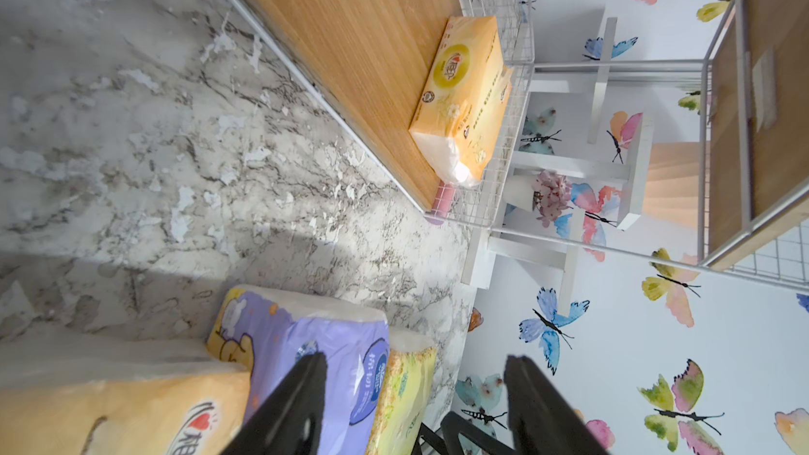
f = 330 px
The distance from the fingertips to the pale yellow-green pack at (x=467, y=90) is 0.219 m.
